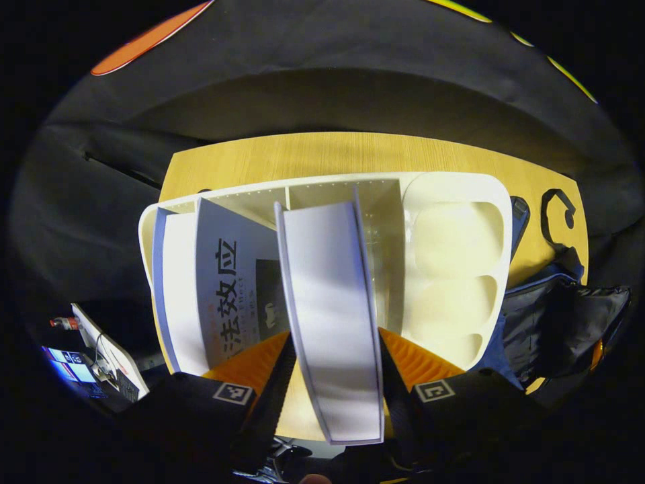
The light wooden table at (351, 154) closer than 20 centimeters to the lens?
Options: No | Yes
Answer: No
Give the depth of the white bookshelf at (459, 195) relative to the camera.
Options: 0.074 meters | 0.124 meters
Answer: 0.124 meters
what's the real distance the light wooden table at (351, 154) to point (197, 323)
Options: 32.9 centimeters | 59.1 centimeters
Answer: 32.9 centimeters
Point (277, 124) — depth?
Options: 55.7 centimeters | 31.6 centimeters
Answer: 31.6 centimeters
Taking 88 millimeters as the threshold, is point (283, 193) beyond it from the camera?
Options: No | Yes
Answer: Yes
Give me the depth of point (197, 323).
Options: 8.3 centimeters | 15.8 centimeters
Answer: 8.3 centimeters
